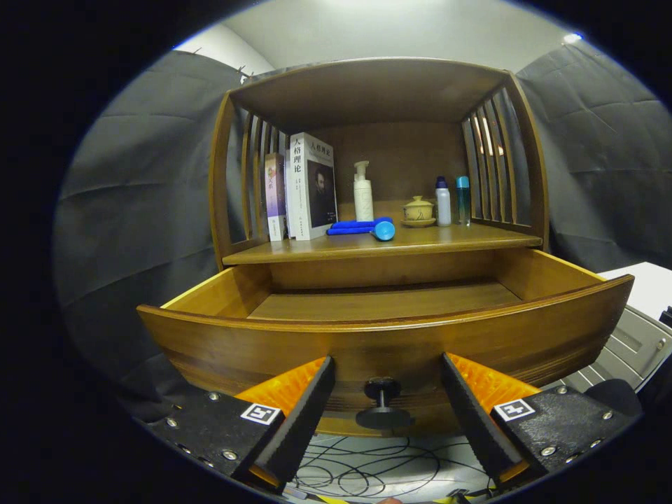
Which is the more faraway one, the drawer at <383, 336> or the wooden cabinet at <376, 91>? The wooden cabinet.
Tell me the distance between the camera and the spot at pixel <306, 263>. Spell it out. Four hundred seventy-five millimetres.
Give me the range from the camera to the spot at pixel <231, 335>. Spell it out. One hundred fifty-six millimetres.
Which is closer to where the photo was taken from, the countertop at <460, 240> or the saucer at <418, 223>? The countertop.
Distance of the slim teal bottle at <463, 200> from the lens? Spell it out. Four hundred eighty-seven millimetres.
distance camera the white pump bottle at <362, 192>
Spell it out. Five hundred twenty-seven millimetres.
